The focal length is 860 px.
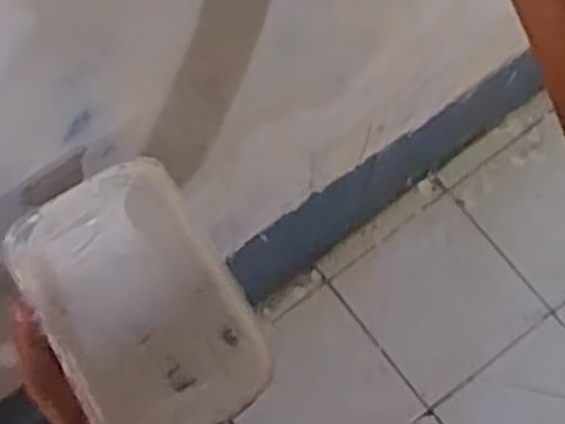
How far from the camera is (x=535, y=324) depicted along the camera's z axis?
5.515 ft

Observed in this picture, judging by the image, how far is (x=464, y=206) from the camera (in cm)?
174.6

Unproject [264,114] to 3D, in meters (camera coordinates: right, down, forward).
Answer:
(-0.016, -0.090, 0.792)

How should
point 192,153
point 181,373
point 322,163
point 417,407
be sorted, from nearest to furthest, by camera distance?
point 181,373 < point 192,153 < point 322,163 < point 417,407

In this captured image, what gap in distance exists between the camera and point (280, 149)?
3.019ft

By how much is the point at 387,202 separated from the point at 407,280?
0.163 meters

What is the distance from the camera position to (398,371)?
1672mm

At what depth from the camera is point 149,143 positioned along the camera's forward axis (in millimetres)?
665

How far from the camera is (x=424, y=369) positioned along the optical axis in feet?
5.490

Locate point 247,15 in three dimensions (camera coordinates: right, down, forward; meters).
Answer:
(-0.025, -0.138, 0.601)

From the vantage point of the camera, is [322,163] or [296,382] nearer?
[322,163]

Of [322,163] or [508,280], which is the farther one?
[508,280]

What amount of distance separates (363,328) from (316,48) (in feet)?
3.397

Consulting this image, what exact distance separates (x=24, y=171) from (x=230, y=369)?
0.623ft

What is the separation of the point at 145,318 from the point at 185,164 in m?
0.219

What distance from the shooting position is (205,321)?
1.889 ft

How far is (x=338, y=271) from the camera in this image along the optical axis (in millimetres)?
1716

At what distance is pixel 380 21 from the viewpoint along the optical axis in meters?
0.804

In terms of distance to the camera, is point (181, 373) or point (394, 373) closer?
point (181, 373)

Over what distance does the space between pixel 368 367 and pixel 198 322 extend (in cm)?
114.7

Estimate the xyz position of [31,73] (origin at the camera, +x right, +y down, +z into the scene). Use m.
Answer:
(-0.142, -0.078, 0.480)

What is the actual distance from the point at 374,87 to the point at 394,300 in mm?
810

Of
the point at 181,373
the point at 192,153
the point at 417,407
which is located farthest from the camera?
the point at 417,407
